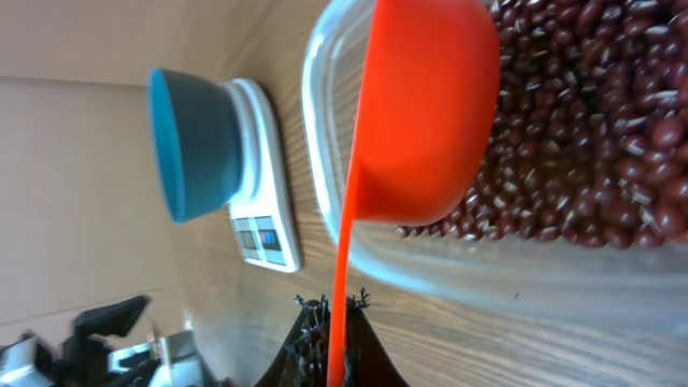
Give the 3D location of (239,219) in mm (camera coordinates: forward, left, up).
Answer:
(451, 132, -36)

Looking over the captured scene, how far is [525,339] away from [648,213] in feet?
0.343

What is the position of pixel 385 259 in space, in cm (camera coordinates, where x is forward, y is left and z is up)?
(14.4, -1.8, -2.8)

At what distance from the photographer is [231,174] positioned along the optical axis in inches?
13.81

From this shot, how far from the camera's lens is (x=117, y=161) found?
3.324 feet

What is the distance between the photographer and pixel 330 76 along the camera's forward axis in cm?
16.0

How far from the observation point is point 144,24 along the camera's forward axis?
2.282 ft

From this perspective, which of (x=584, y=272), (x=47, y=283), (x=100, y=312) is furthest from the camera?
(x=47, y=283)

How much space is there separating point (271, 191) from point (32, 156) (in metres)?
0.928

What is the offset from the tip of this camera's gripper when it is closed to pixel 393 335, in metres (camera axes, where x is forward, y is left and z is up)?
(0.159, -0.039, -0.070)

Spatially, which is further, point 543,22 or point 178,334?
point 178,334

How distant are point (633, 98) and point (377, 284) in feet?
0.648

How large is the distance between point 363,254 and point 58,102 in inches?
44.66

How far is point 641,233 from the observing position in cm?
9.0

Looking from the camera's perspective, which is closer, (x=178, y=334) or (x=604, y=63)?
(x=604, y=63)

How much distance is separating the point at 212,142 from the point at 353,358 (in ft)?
0.977

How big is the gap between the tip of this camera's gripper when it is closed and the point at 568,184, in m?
0.083

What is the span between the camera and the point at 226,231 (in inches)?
23.40

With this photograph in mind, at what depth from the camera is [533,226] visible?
117 millimetres

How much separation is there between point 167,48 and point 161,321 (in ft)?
2.625

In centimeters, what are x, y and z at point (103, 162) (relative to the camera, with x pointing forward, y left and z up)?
(99.4, 68.3, 8.4)

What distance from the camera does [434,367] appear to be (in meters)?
0.223

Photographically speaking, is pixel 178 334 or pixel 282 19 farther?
pixel 178 334

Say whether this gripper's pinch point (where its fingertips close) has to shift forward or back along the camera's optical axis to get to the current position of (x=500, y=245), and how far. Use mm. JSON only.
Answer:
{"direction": "forward", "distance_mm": 36}

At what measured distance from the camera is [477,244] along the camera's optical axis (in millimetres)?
136

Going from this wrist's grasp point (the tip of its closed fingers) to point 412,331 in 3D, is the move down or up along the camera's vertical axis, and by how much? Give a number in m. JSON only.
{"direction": "down", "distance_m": 0.060}

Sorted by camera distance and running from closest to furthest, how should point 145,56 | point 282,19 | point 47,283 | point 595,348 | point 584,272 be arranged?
point 584,272, point 595,348, point 282,19, point 145,56, point 47,283
